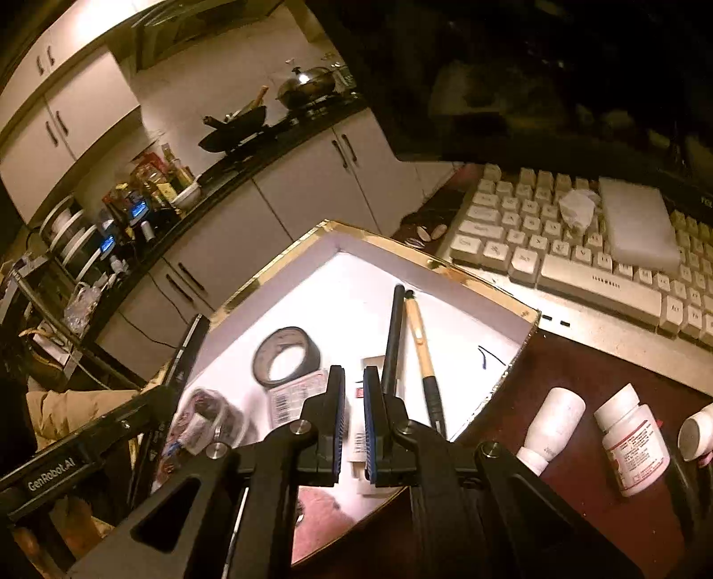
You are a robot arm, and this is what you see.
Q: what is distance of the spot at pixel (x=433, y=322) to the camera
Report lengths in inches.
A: 7.8 inches
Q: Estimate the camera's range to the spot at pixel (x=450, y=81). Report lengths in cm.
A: 17.0 centimeters
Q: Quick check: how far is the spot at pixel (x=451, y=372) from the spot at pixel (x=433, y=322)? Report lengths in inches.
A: 1.7 inches
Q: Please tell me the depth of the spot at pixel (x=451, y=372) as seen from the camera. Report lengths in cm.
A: 17.0 centimeters
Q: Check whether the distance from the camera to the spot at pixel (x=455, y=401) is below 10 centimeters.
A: no
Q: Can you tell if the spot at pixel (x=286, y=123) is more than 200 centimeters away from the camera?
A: no
